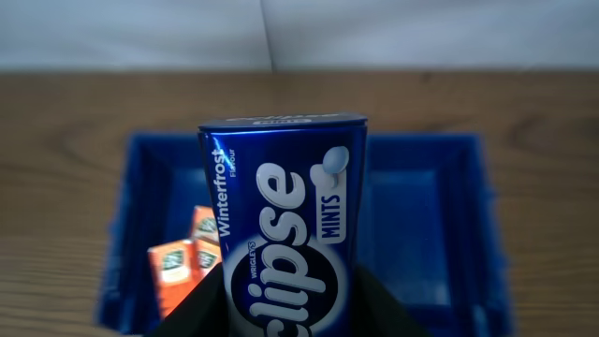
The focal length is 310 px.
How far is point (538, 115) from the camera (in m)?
0.36
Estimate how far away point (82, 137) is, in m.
0.38
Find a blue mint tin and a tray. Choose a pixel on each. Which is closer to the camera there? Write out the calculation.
Blue mint tin: at (285, 225), depth ≈ 6.8 cm
Tray: at (426, 201), depth ≈ 33.1 cm
Compare the depths: 6.8 < 33.1
Closer to the camera: blue mint tin
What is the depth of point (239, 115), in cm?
37.8
